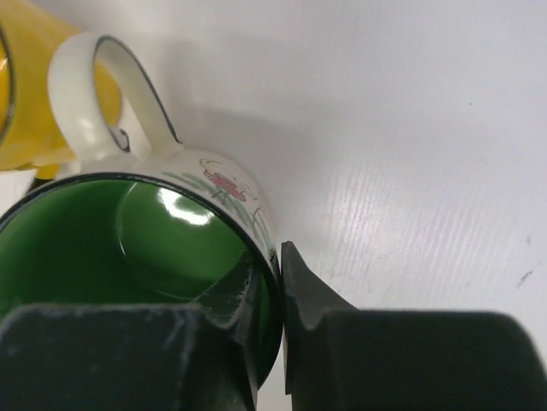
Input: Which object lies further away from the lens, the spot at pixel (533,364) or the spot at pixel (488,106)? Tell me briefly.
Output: The spot at pixel (488,106), by depth.
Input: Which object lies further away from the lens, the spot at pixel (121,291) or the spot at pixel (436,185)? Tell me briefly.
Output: The spot at pixel (436,185), by depth.
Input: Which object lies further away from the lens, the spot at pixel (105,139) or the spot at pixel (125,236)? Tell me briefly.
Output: The spot at pixel (125,236), by depth.
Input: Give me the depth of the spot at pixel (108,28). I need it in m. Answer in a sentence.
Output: That's 0.201m.
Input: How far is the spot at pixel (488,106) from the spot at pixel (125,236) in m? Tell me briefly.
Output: Around 0.218m, point to point.
